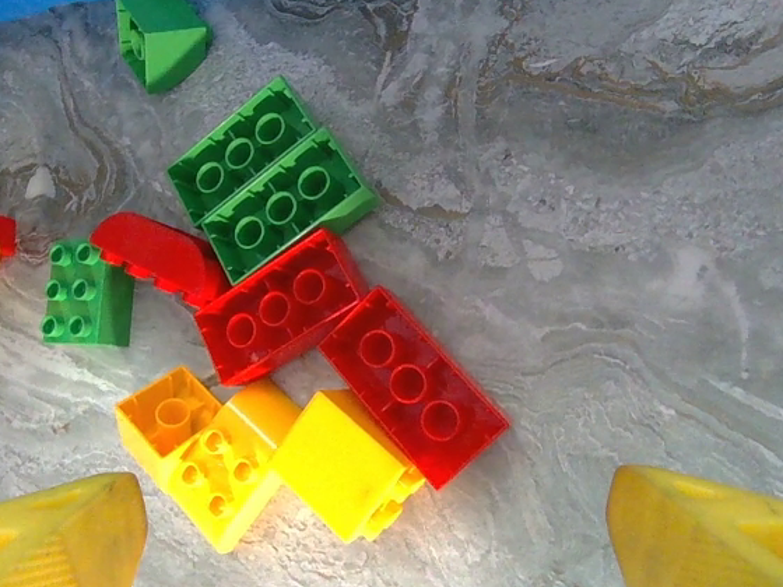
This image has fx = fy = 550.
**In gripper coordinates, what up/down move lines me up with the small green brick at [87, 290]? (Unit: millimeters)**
It's 28 mm down in the gripper's frame.

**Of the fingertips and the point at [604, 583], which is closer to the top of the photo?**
The fingertips are nearer the top of the photo than the point at [604, 583].

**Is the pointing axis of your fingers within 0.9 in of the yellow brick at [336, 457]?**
No

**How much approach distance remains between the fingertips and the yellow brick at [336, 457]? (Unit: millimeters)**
67 mm along the approach axis.

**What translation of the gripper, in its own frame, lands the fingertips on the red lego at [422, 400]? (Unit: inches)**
The fingertips will meet the red lego at [422, 400] after a gripper-frame move of 0.6 in to the right, 1.5 in down and 3.1 in forward.

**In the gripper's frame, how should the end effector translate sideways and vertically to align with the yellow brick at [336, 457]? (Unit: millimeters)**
Shift 12 mm to the left and 52 mm down.

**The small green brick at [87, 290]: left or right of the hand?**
For the small green brick at [87, 290], it's left.

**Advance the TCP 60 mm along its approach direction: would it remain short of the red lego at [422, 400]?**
Yes

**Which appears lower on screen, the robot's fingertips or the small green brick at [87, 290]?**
The robot's fingertips are lower in the frame.

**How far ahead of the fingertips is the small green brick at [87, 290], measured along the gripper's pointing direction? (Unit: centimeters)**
It's 14.3 cm.

